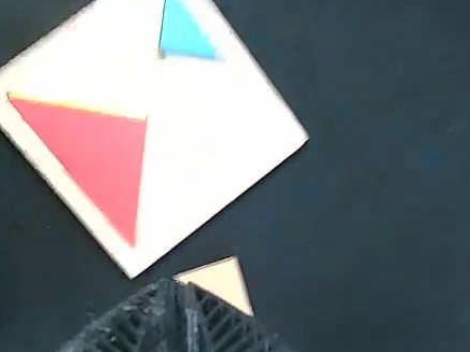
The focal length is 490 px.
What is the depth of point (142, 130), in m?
0.254
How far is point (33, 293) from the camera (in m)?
0.252
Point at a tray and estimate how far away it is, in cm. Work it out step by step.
Location: (215, 121)
Opposite edges: (69, 19), (220, 210)
Span in pixels = √((220 − 69)² + (210 − 19)²) = 243 px
True span ≈ 12.2 cm
Distance = focal length × true span ÷ span in pixels = 490 × 12.2 ÷ 243 = 24.6 cm
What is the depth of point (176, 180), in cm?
25.9
